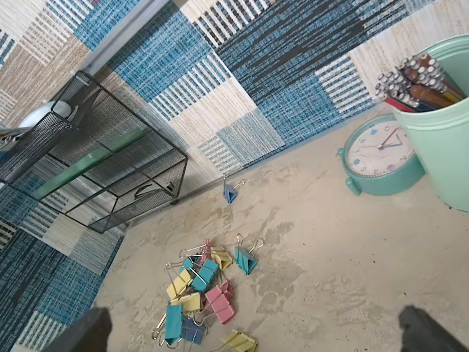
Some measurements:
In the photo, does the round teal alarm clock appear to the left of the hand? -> nope
